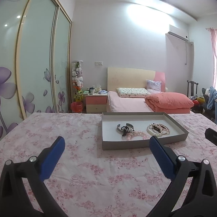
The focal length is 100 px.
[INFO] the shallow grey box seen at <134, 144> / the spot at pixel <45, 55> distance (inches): 60.3
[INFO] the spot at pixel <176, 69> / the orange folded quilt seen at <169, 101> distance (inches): 72.8
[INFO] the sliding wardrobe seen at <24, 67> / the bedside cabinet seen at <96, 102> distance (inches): 61.4
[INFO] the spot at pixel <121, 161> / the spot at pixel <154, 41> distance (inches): 111.3
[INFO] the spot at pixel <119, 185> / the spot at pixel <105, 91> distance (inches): 83.8
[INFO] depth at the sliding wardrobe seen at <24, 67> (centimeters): 71.1
